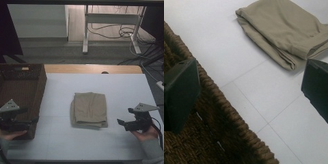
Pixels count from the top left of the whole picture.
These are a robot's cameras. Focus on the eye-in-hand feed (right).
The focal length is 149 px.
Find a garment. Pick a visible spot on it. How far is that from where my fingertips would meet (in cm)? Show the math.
Where the fingertips would meet: at (247, 75), depth ≈ 10.8 cm
Garment: at (290, 31), depth ≈ 31.3 cm
Ahead = object depth - fingertip depth = 31.3 - 10.8 = 20.5 cm
Right of the fingertips ≈ 10.0 cm
Down from the fingertips ≈ -10.3 cm
Distance = sqrt(ahead^2 + right^2 + down^2) = sqrt(20.5^2 + 10.0^2 + (-10.3)^2) = 25.0 cm
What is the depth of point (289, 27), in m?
0.33
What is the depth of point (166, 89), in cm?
7.1
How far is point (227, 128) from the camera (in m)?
0.12
